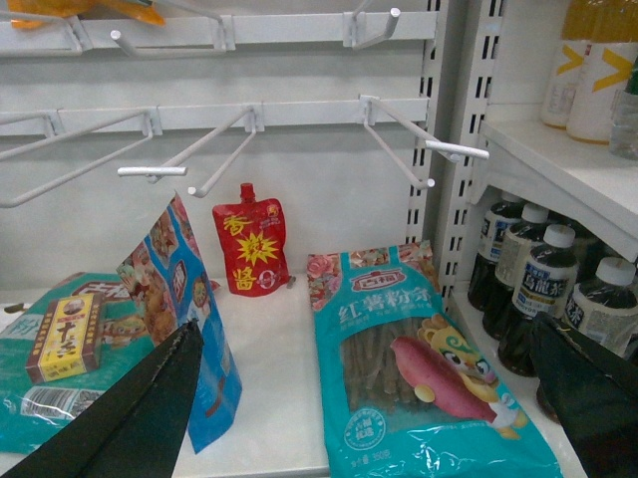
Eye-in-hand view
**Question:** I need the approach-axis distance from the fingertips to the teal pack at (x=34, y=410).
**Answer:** Estimated 17.2 cm.

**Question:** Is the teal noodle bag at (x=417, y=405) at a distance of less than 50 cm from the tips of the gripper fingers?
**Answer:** yes

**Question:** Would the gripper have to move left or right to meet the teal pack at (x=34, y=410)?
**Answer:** Left!

